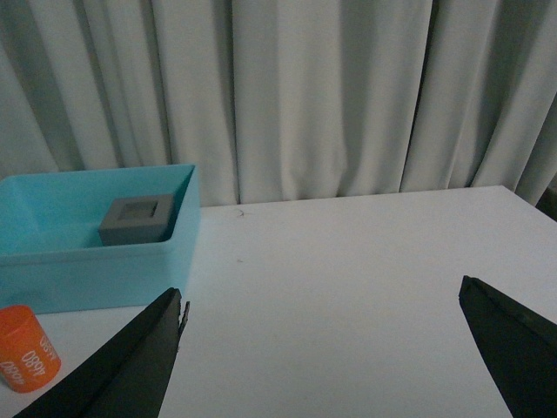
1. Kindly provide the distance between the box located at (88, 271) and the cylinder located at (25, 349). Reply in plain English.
Straight-line distance, the box located at (88, 271) to the cylinder located at (25, 349): 10.3 cm.
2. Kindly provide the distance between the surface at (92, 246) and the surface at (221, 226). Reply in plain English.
Straight-line distance, the surface at (92, 246) to the surface at (221, 226): 21.7 cm.
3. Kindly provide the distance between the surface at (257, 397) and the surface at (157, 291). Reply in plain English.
Straight-line distance, the surface at (257, 397) to the surface at (157, 291): 18.6 cm.
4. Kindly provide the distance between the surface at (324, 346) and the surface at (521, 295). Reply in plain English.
Straight-line distance, the surface at (324, 346) to the surface at (521, 295): 28.6 cm.
